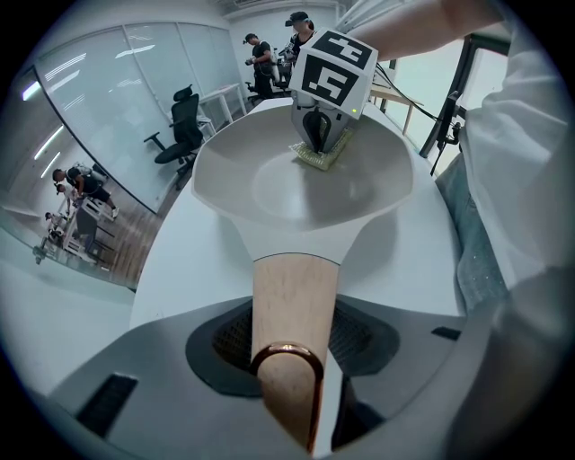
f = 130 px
the surface at (x=206, y=247) depth - 19.8 centimetres
the surface at (x=363, y=160) range from camera - 21.6 centimetres
lens-to-pan at (x=269, y=179) distance - 24.3 centimetres
